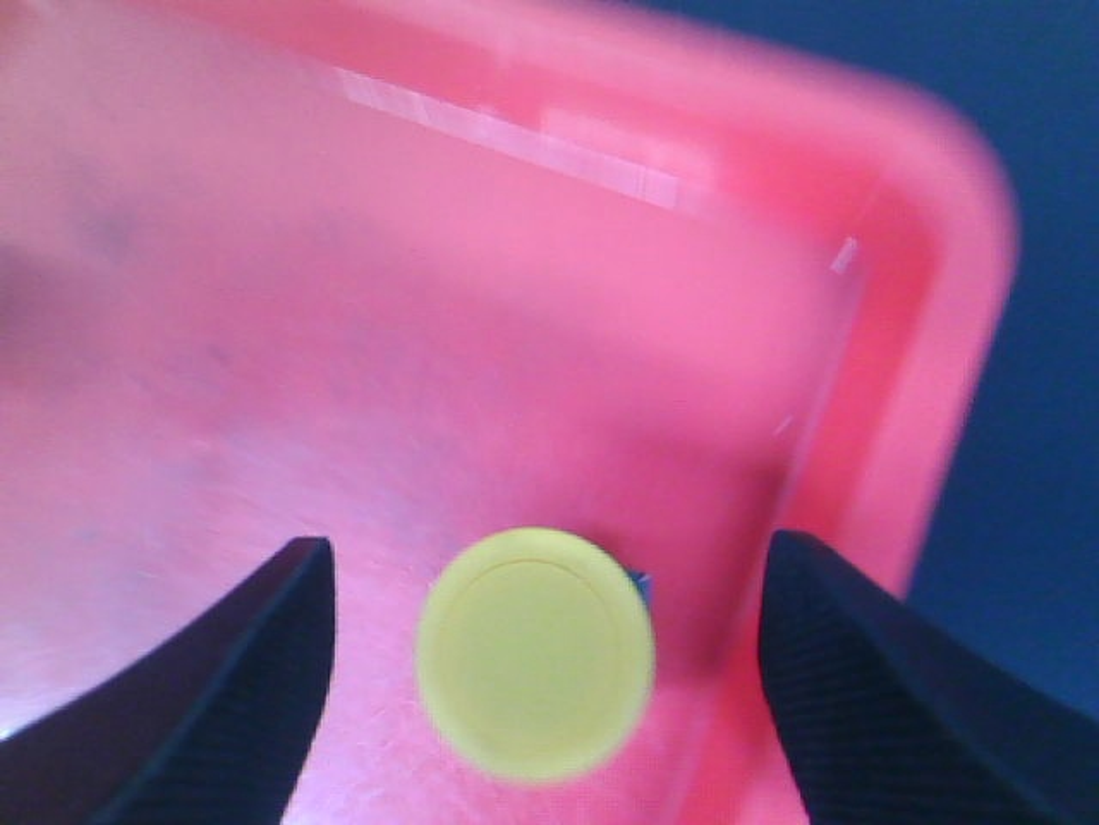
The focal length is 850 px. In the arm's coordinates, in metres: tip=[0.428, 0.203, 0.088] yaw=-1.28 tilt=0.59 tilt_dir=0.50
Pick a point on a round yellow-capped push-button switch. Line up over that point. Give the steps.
Round yellow-capped push-button switch: pixel (536, 657)
Where the gripper would land: (562, 591)
Offset right in the picture ≈ -0.004 m
Offset up in the picture ≈ -0.010 m
Picture right, in the arm's axes = (cos(yaw), sin(yaw)) = (cos(-1.28), sin(-1.28)) = (0.287, -0.958)
Picture up, in the arm's axes = (-sin(yaw), cos(yaw)) = (0.958, 0.287)
Move = offset right · picture right + offset up · picture up = -0.004 · (0.287, -0.958) + (-0.010) · (0.958, 0.287) = (-0.011, 0.001) m
Target = tip + move = (0.428, 0.203) + (-0.011, 0.001) = (0.417, 0.204) m
Length of the move = √((-0.011)² + 0.001²) = 0.011 m
Lined up before the move (within 0.02 m)? 0.011 < 0.02, so yes
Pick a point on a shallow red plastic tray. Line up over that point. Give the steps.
Shallow red plastic tray: pixel (402, 282)
Where the gripper would land: (562, 591)
Offset right in the picture ≈ -0.055 m
Offset up in the picture ≈ 0.082 m
Picture right, in the arm's axes = (cos(yaw), sin(yaw)) = (cos(-1.28), sin(-1.28)) = (0.287, -0.958)
Picture up, in the arm's axes = (-sin(yaw), cos(yaw)) = (0.958, 0.287)
Move = offset right · picture right + offset up · picture up = -0.055 · (0.287, -0.958) + 0.082 · (0.958, 0.287) = (0.063, 0.076) m
Target = tip + move = (0.428, 0.203) + (0.063, 0.076) = (0.491, 0.279) m
Length of the move = √(0.063² + 0.076²) = 0.099 m
Lined up before the move (within 0.02 m)? 0.099 ≥ 0.02, so no
